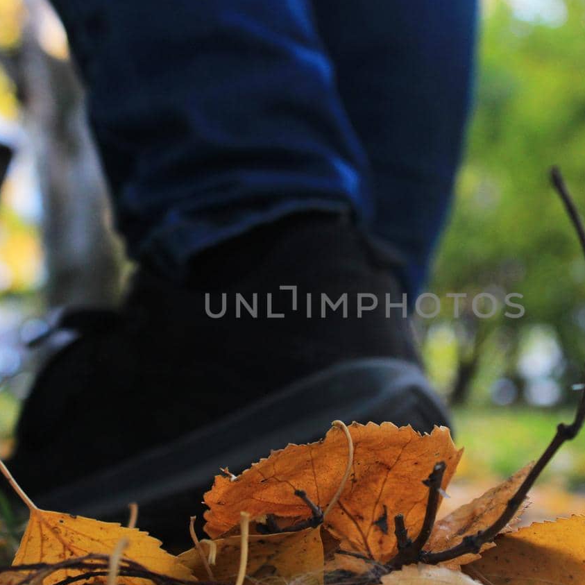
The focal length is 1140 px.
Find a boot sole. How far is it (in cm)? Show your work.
Location: (249, 442)
Endpoints: (46, 509), (422, 375)
Size in pixels = √((422 - 46)² + (509 - 375)²) = 399 px
Actual size ≈ 18.9 cm
Depth = focal length × actual size / size in pixels = 1140 × 18.9 / 399 = 54.0 cm
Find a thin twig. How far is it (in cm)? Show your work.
Location: (580, 409)
Endpoints: (473, 553), (560, 173)
Size in pixels = √((560 - 473)² + (553 - 173)²) = 390 px
Actual size ≈ 11.2 cm
Depth = focal length × actual size / size in pixels = 1140 × 11.2 / 390 = 32.7 cm
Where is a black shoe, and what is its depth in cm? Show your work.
Location: (221, 374)
Endpoints: (12, 470), (398, 291)
Size in pixels = √((398 - 12)² + (470 - 291)²) = 425 px
Actual size ≈ 21.3 cm
Depth = focal length × actual size / size in pixels = 1140 × 21.3 / 425 = 57.1 cm
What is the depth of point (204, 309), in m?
0.58
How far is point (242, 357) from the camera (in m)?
0.57
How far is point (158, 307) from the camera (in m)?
0.59
